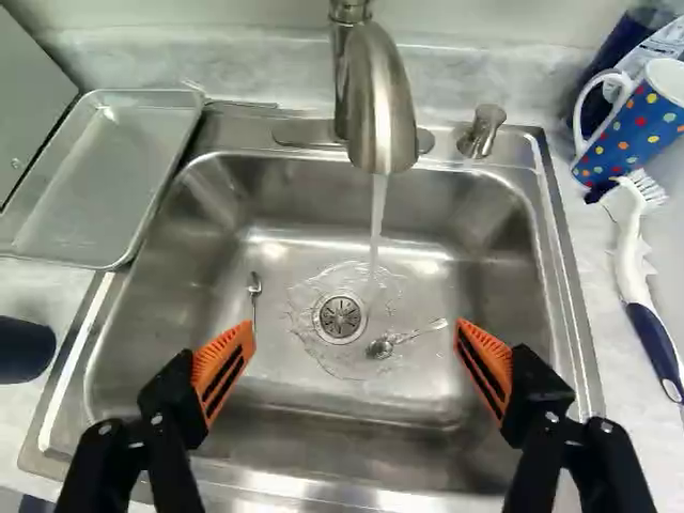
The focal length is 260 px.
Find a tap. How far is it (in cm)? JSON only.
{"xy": [476, 143], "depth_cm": 38.0}
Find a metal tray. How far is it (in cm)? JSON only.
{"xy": [81, 207], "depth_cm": 36.7}
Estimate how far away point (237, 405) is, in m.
0.447
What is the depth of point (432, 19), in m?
0.343
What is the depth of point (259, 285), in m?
0.537
